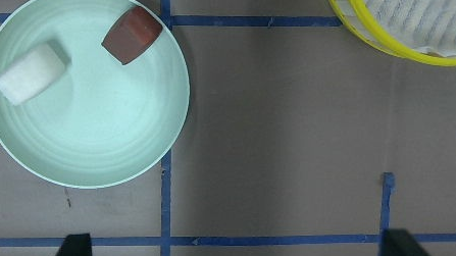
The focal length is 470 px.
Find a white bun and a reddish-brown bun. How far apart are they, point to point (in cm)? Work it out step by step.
White bun: at (30, 73), depth ≈ 43.6 cm
Reddish-brown bun: at (133, 35), depth ≈ 41.8 cm
Offset in the image plane ≈ 10.3 cm
Depth offset = 43.6 − 41.8 = 1.8 cm
Distance = √(offset in the image plane² + depth offset²) = √(10.3² + 1.8²) = 10.5 cm
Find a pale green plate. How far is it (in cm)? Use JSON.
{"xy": [87, 165], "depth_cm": 48.3}
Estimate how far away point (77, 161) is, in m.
0.483
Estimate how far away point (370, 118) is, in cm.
50.1
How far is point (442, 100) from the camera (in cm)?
50.1
